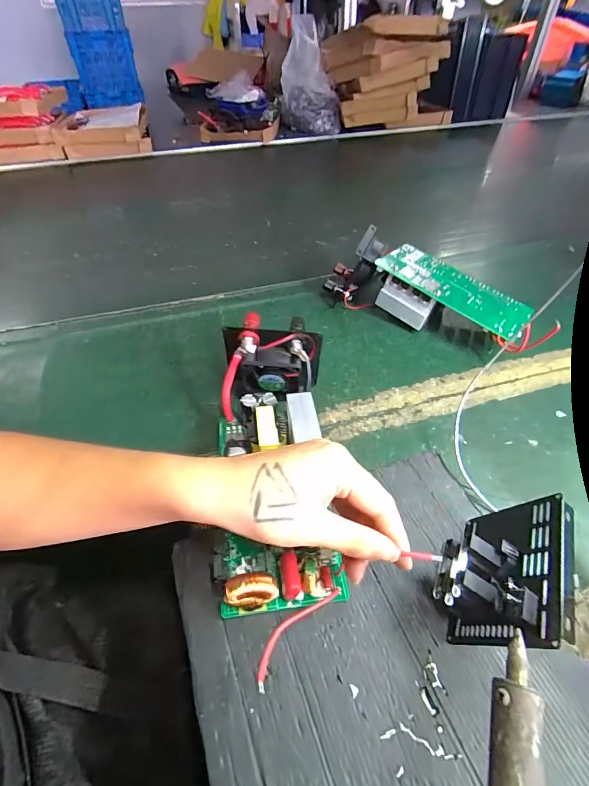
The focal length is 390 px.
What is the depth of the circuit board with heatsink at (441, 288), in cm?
52.0
